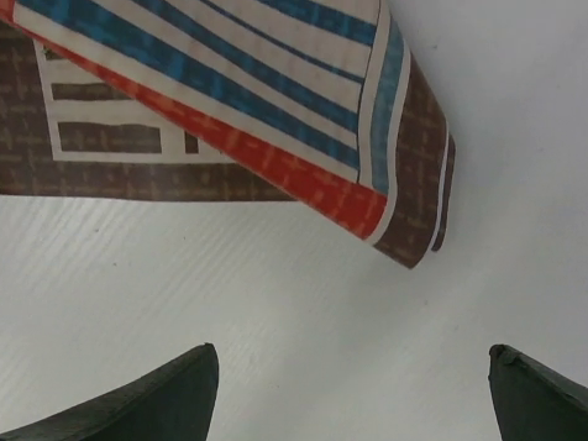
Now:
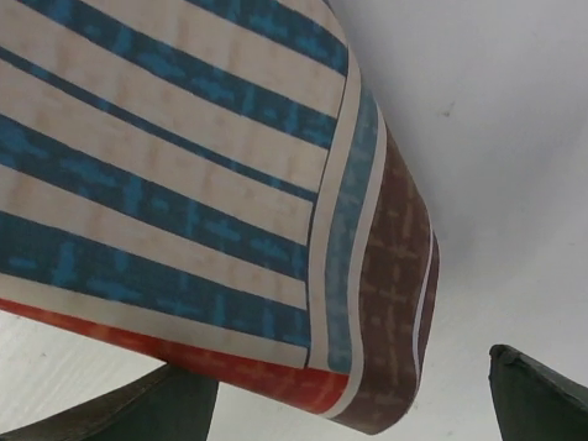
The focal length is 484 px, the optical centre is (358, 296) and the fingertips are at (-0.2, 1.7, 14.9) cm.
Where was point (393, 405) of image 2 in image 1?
[421, 229]
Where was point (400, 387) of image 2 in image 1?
[425, 216]
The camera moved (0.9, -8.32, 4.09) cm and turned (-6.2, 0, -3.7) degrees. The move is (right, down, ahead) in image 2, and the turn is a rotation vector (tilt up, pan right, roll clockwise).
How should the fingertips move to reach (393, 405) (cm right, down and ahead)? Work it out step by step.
Match in image 1: (421, 229)
Lens distortion: small
With the camera's turn undone = (421, 229) rotated by (6.2, 0, 3.7) degrees = (428, 179)
Disparity in y = 179 − 405 = -226 px
Pixels from centre = 179 − 296 = -117 px
Depth = (focal length × move down − pixels from centre × move ahead) ÷ disparity = (484 × (-8.32) − (-117) × 4.09) ÷ (-226) = (-4026.88 − (-478.53)) ÷ (-226) = -3548.35 ÷ (-226) = 15.7 cm
Right of the camera = (x − centre x) × depth ÷ focal length = (393 − 358) × 15.7 ÷ 484 = 1.1 cm
Down from the camera = (y − centre y) × depth ÷ focal length = (405 − 296) × 15.7 ÷ 484 = 3.5 cm
From the fingertips = (right, down, depth) − fingertips = (1.1, 3.5, 15.7) − (-0.2, 1.7, 14.9) = (1.3, 1.8, 0.8) cm
Between the fingers? maybe
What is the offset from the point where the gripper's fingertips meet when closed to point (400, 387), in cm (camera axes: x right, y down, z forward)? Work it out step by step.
Match in image 1: (425, 216)
Lens distortion: small
With the camera's turn undone = (425, 216) rotated by (6.2, 0, 3.7) degrees = (433, 166)
Disparity in y = 166 − 387 = -221 px
Pixels from centre = 166 − 296 = -130 px
Depth = (focal length × move down − pixels from centre × move ahead) ÷ disparity = (484 × (-8.32) − (-130) × 4.09) ÷ (-221) = (-4026.88 − (-531.7)) ÷ (-221) = -3495.18 ÷ (-221) = 15.8 cm
Right of the camera = (x − centre x) × depth ÷ focal length = (400 − 358) × 15.8 ÷ 484 = 1.4 cm
Down from the camera = (y − centre y) × depth ÷ focal length = (387 − 296) × 15.8 ÷ 484 = 3.0 cm
From the fingertips = (right, down, depth) − fingertips = (1.4, 3.0, 15.8) − (-0.2, 1.7, 14.9) = (1.6, 1.3, 0.9) cm
Between the fingers? maybe
